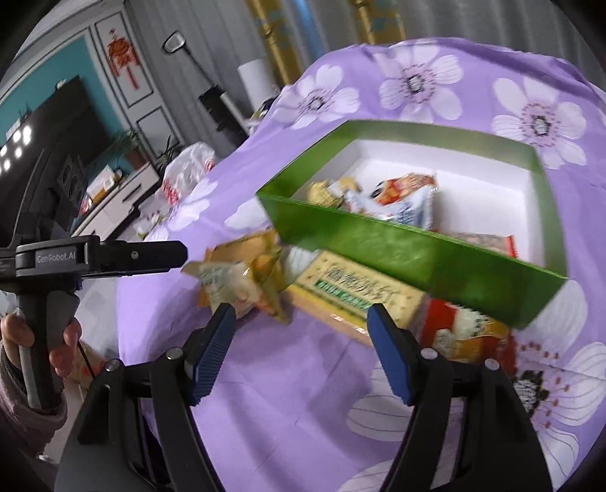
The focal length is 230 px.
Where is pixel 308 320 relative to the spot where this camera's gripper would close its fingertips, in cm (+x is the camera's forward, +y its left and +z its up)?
(5.8, -0.3, -2.5)

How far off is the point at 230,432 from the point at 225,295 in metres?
0.114

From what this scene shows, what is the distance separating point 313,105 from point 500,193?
541mm

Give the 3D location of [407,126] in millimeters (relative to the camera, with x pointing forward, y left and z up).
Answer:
(255, -136, 159)

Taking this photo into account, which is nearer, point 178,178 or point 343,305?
point 343,305

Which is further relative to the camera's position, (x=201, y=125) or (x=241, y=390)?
(x=201, y=125)

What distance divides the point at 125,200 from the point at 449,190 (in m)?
2.189

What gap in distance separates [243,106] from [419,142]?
4.693 feet

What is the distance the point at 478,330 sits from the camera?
0.118m

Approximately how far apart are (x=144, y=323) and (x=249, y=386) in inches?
6.93

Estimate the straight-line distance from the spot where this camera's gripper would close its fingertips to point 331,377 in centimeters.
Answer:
6.3

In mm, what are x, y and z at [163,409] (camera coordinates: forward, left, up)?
(44, 40, -46)

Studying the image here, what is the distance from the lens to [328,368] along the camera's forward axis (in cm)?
15.4

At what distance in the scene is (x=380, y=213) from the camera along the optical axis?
17.5cm

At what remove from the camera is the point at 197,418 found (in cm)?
14.0

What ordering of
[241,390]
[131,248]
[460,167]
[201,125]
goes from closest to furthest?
[131,248] → [241,390] → [460,167] → [201,125]

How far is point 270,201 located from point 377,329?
6.17 inches

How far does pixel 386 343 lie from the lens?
3.38 inches

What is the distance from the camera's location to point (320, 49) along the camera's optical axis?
766 mm

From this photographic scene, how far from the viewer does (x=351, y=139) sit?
1.048ft

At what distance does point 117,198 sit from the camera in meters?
1.473

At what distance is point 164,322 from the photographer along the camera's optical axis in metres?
0.223

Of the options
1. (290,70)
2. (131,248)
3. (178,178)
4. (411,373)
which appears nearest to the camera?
(411,373)

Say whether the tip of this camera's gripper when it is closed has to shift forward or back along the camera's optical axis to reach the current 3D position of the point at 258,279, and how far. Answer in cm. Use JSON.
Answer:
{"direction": "forward", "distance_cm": 5.1}

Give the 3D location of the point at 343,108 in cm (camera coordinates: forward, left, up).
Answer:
(53.5, -10.4, 37.0)

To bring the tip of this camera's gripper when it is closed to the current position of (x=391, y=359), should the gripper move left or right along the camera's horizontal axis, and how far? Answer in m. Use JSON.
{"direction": "right", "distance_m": 0.033}
